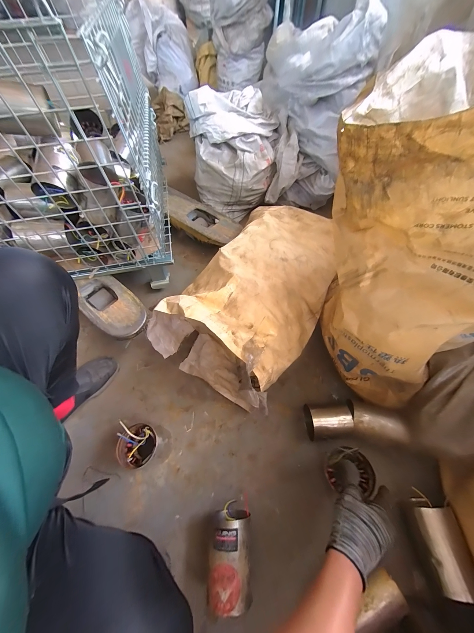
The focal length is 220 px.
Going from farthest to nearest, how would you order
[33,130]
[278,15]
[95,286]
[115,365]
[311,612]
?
1. [278,15]
2. [95,286]
3. [115,365]
4. [33,130]
5. [311,612]

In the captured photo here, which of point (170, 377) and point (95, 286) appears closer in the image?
point (170, 377)

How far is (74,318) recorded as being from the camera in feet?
1.500

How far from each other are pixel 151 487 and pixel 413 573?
2.029 ft

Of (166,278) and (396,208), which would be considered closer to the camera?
(396,208)

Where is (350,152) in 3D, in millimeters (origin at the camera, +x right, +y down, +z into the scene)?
(149, -215, 283)

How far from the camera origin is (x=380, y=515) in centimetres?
36.2

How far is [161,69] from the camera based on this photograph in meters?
1.663

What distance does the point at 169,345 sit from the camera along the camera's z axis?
2.222 ft

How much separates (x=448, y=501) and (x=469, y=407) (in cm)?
20.4

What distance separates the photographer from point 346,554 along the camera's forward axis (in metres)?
0.324

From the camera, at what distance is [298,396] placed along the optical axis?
0.670 meters

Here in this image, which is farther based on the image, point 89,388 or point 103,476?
point 89,388

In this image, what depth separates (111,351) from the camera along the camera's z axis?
76.6cm

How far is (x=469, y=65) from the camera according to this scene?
328mm

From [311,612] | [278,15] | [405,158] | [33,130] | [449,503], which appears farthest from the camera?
[278,15]

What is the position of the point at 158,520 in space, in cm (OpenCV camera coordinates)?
(-19.2, 49.6, 52.4)

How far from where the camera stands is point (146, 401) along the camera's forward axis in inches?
26.57

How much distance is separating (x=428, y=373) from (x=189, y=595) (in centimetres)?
74.6

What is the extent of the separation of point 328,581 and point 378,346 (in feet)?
1.178

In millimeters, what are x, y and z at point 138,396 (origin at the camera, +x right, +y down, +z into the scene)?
(-314, 255, 686)

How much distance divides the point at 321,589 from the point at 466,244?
19.82 inches

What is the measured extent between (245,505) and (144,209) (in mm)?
867
